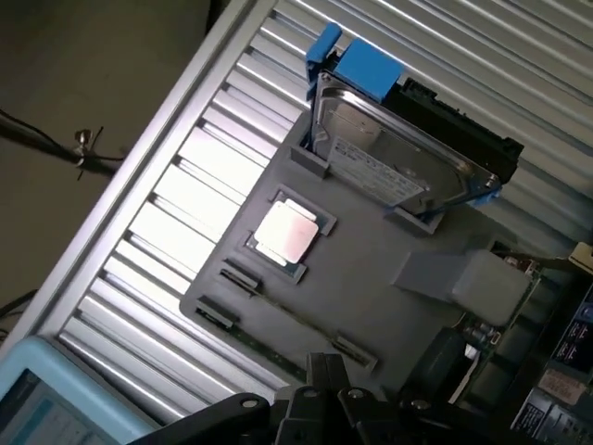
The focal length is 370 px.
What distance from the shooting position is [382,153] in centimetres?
20.2

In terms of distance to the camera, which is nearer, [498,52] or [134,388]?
[134,388]

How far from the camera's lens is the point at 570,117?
0.32 meters

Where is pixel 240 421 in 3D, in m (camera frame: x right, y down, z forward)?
(-0.015, 0.051, 0.095)

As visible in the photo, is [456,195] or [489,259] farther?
[456,195]

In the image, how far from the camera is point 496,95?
1.074 ft

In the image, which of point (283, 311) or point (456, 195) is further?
point (283, 311)

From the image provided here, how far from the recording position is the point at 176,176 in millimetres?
323

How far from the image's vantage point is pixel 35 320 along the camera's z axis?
0.32 metres

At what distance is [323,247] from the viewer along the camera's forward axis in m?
0.31

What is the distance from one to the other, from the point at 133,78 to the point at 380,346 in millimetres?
1288

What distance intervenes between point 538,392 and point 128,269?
35.6 centimetres

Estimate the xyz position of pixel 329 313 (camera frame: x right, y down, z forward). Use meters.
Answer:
(0.028, 0.073, 0.306)

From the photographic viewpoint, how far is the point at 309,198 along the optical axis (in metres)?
0.31

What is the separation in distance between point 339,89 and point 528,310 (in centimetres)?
26.6

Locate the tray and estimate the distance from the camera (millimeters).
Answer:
(371,287), 307 millimeters

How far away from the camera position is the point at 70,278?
1.068 ft

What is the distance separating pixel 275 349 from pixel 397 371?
0.10 metres
